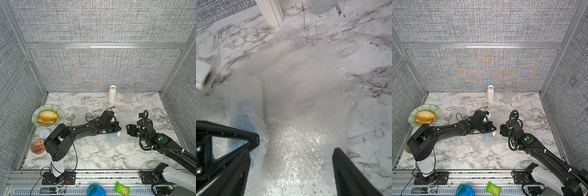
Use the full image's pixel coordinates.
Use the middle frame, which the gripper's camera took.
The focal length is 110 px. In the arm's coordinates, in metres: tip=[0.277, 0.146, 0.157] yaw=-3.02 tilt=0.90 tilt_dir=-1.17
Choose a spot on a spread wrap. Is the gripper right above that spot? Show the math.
Spread wrap: at (304, 101)
Spot straight below the gripper: (311, 149)
Gap right in the picture ≈ -0.010 m
Gap up in the picture ≈ 0.096 m
Picture right, in the arm's axes = (cos(yaw), sin(yaw)) = (cos(-3.02), sin(-3.02)) = (-0.993, -0.121)
Picture up, in the arm's axes = (-sin(yaw), cos(yaw)) = (0.121, -0.993)
Move = gap right × picture right + gap up × picture up = -0.010 × (-0.993, -0.121) + 0.096 × (0.121, -0.993) = (0.022, -0.094) m
Goal = tip + move = (0.277, 0.146) + (0.022, -0.094) = (0.299, 0.052) m
Length of the move = √(0.022² + (-0.094)²) = 0.097 m
Lined up (within 0.02 m)? 0.097 ≥ 0.02, so no
